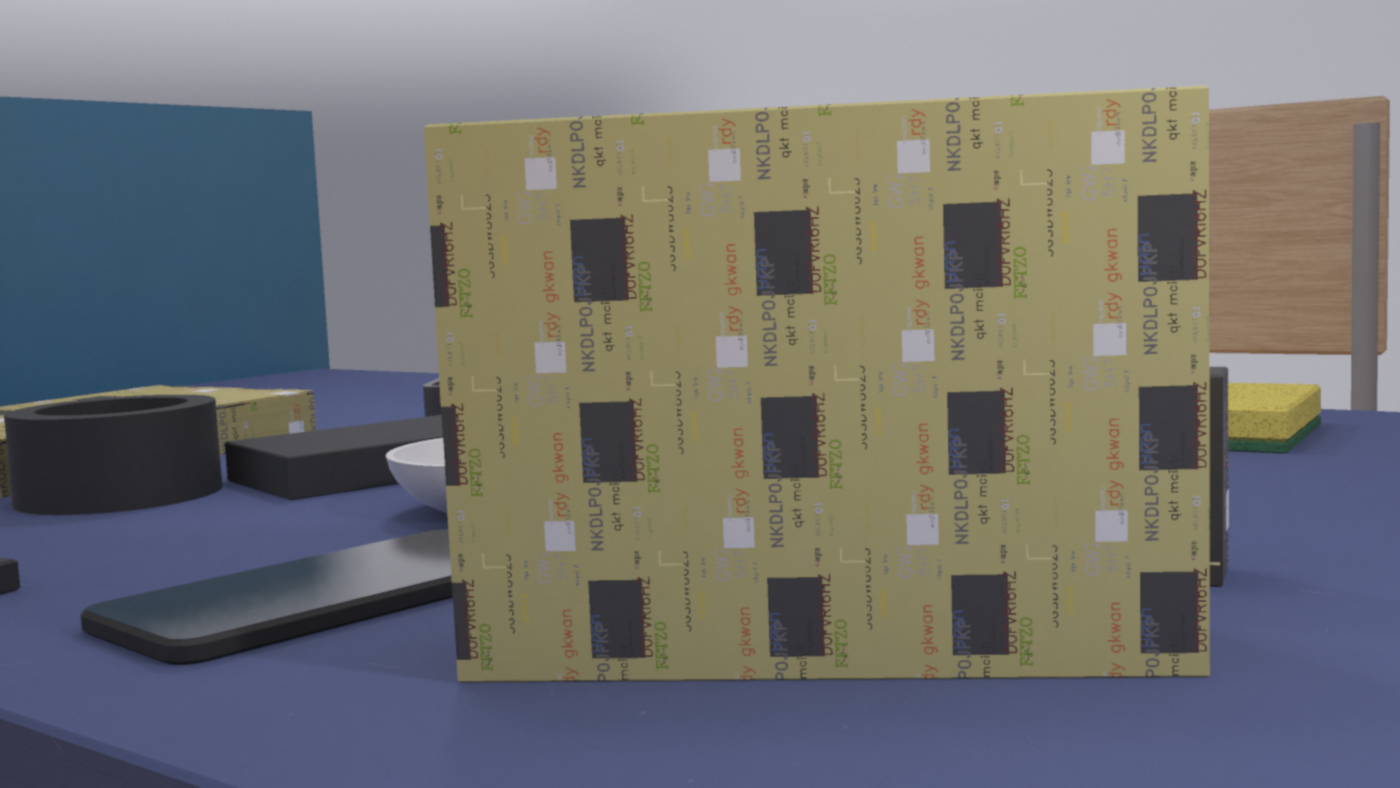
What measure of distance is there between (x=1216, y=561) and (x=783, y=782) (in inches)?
8.76

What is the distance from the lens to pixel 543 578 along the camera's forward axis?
0.415 metres

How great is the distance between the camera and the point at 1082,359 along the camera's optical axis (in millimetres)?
392

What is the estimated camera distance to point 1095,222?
38.8cm

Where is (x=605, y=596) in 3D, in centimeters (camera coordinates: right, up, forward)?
(-2.7, -5.8, 41.4)

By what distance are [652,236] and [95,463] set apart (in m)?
0.434

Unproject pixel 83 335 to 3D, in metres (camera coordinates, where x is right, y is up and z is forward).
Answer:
(-0.553, 0.052, 1.303)

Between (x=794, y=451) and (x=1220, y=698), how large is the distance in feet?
0.425

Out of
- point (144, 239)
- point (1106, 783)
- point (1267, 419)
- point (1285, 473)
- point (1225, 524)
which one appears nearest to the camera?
point (1106, 783)

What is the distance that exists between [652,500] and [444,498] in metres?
0.258

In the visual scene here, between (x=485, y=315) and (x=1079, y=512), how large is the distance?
17.3 cm

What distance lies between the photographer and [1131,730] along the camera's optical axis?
361mm

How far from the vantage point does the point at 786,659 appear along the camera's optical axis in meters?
0.410

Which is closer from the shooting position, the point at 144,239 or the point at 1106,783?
the point at 1106,783

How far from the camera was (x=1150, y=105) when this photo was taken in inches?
15.06

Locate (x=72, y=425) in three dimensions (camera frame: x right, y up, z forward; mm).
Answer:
(-309, -15, 715)

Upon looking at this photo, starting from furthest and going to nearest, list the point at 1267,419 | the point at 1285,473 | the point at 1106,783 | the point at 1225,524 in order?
the point at 1267,419 → the point at 1285,473 → the point at 1225,524 → the point at 1106,783

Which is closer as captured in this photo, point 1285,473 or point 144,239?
point 1285,473

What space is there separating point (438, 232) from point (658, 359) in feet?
0.234

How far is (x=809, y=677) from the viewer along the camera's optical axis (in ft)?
1.346

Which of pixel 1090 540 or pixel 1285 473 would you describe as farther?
pixel 1285 473

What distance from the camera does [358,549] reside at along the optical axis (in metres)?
0.572

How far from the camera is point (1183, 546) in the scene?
1.296ft
